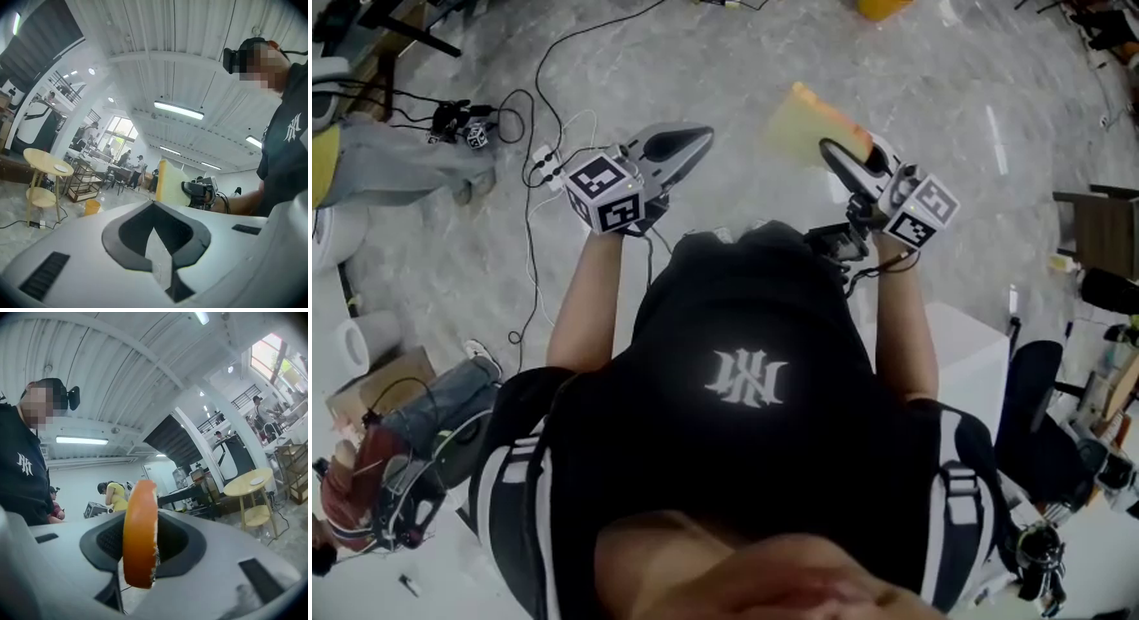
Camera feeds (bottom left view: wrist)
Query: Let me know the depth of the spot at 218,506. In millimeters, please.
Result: 1487
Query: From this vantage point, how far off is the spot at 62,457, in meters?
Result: 2.003
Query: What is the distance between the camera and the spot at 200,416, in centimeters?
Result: 613.2
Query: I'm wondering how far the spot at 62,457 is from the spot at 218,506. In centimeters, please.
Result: 417.1
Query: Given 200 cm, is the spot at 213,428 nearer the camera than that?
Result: no
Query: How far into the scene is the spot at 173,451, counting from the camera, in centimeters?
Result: 351.3
